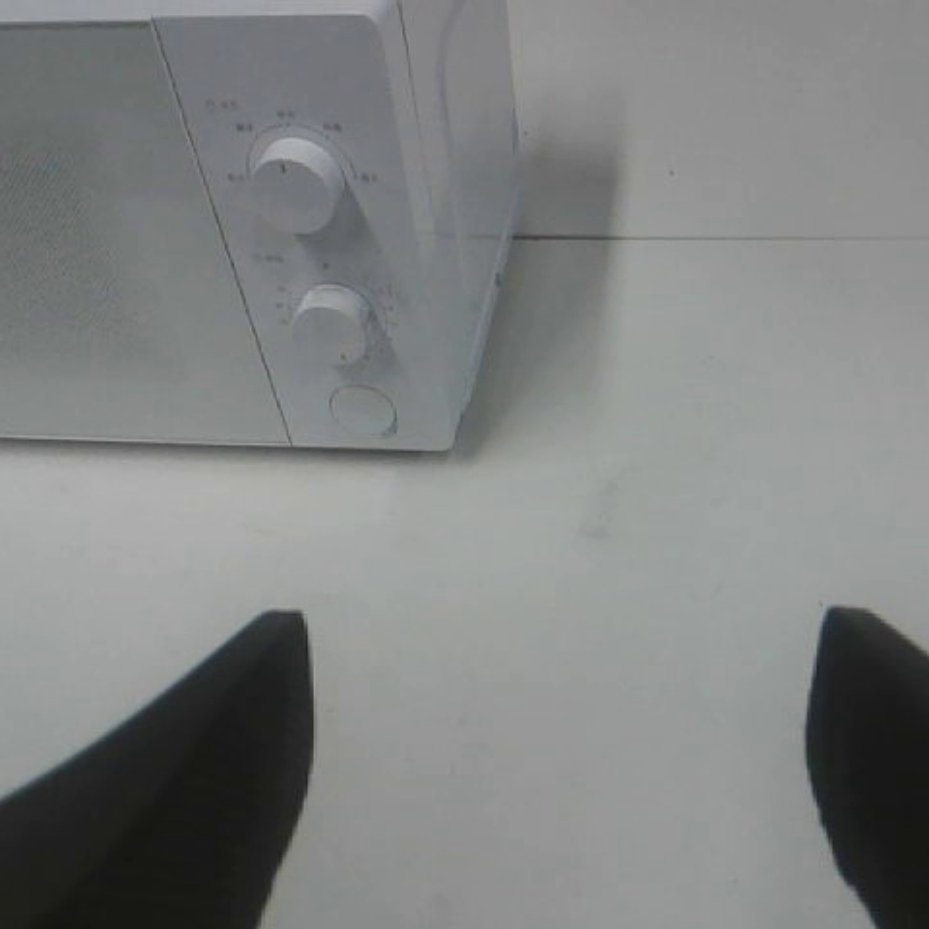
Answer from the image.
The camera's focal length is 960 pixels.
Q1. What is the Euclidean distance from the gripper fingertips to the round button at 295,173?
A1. 337mm

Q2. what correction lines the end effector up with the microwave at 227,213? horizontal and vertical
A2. 144mm left, then 4mm up

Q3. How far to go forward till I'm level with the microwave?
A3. 353mm

